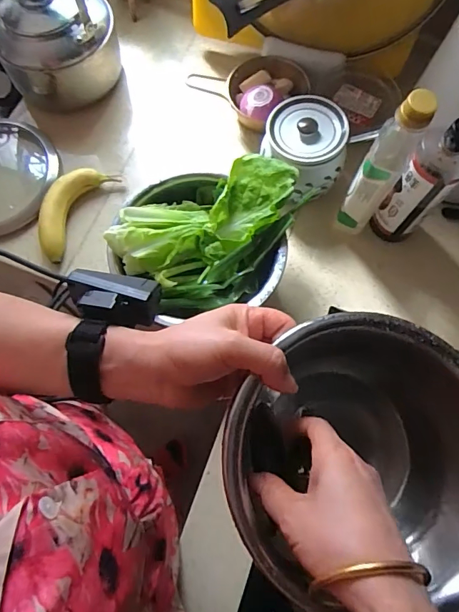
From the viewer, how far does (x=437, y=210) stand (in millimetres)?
652

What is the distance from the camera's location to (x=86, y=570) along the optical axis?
240 millimetres

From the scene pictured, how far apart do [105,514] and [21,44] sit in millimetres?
640

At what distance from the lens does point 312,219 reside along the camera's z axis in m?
0.644

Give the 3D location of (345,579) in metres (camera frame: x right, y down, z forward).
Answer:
(0.058, 0.136, 0.225)

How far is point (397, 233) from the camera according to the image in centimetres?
60.0

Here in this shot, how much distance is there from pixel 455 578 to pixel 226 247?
382 mm

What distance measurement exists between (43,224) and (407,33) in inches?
22.94

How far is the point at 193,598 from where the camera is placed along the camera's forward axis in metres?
0.496

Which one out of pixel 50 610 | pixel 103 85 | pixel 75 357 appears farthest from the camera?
pixel 103 85

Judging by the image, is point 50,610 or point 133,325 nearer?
point 50,610

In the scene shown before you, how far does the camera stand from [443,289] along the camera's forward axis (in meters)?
0.608

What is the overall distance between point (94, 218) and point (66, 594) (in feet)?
1.702

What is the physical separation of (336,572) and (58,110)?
0.737m

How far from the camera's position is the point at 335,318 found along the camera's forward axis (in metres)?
0.314

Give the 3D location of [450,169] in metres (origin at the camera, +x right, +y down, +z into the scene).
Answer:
(0.240, -0.149, 0.471)

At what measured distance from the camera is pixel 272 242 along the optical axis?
0.521 m

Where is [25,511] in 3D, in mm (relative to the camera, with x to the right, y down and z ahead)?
(-106, 106, 227)

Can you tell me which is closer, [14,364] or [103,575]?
[103,575]

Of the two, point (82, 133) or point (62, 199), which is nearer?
point (62, 199)

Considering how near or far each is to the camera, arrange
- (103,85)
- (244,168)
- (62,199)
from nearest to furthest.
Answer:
(244,168), (62,199), (103,85)

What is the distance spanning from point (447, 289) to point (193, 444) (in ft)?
2.967

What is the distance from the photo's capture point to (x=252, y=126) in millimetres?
671
